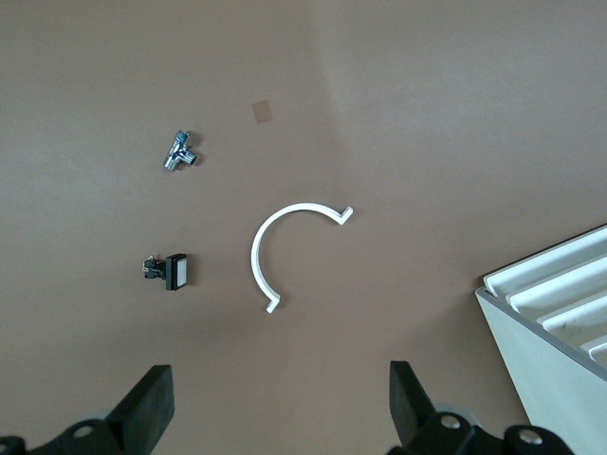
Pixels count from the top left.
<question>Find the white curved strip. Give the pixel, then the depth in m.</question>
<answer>(256, 254), 0.545 metres</answer>
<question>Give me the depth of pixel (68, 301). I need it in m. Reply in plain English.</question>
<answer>The distance from the camera to pixel (68, 301) is 0.573 metres.</answer>
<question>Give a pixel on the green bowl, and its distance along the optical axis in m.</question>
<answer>I can't tell, because I don't see any green bowl.</answer>
